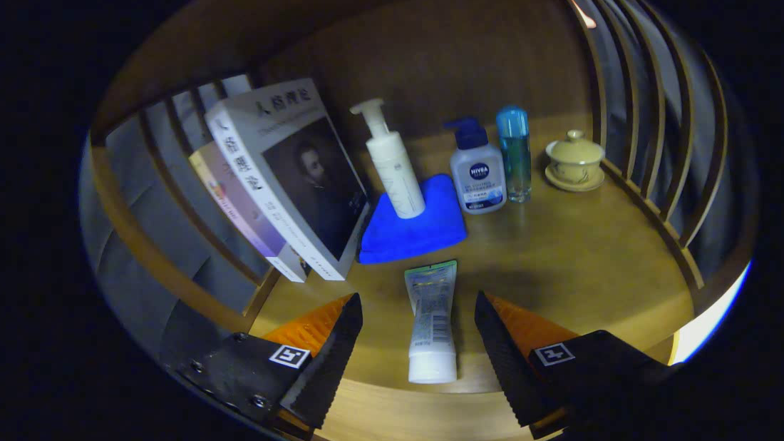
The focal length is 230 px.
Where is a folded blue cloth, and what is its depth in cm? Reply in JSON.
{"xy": [416, 226], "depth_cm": 28.0}
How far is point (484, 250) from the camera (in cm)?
24.8
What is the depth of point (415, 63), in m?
0.262
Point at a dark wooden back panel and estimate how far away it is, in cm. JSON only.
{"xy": [445, 55], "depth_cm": 25.0}
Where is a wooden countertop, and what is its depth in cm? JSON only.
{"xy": [573, 262], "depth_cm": 19.6}
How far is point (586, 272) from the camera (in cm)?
18.1
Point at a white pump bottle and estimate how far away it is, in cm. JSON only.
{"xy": [393, 162], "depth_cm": 26.1}
